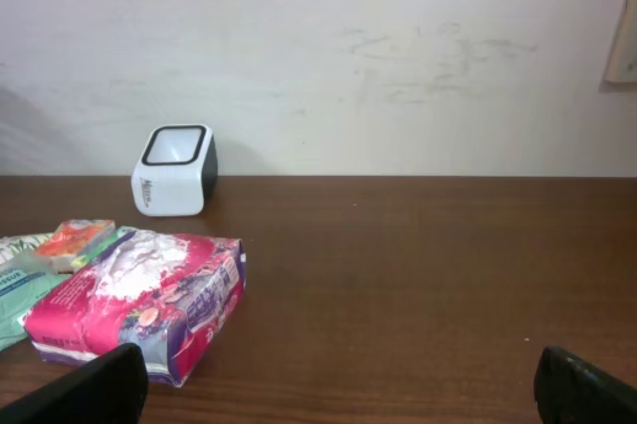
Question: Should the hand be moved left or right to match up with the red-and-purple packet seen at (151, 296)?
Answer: left

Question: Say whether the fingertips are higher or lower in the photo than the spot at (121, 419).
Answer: higher

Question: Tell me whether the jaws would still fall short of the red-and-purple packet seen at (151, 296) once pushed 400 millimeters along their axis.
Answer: nope

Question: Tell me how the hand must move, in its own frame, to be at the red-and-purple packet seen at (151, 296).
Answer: left: 139 millimeters / down: 102 millimeters / forward: 170 millimeters

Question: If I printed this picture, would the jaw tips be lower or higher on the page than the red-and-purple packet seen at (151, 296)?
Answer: lower

